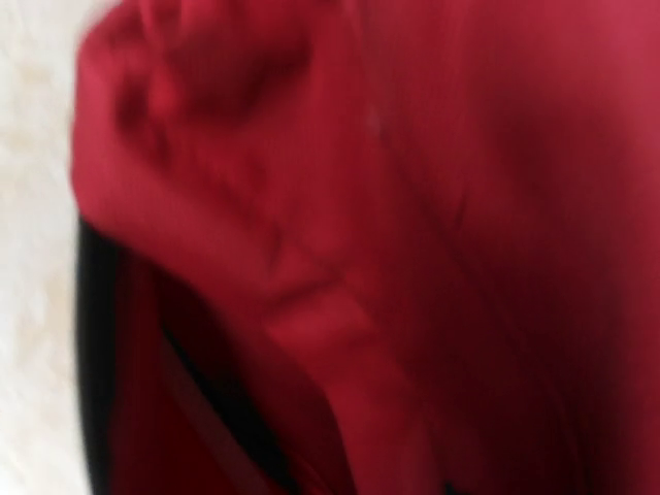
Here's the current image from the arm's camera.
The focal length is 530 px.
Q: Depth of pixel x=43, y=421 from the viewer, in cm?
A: About 22.5 cm.
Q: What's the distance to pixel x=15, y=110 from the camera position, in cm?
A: It's about 23.9 cm away.
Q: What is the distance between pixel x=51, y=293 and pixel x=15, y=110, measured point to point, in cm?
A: Roughly 9.5 cm.
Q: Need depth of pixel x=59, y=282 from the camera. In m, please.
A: Roughly 0.238 m.
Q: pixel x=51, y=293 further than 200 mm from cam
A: Yep.
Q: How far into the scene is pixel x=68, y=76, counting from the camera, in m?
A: Maybe 0.252 m.
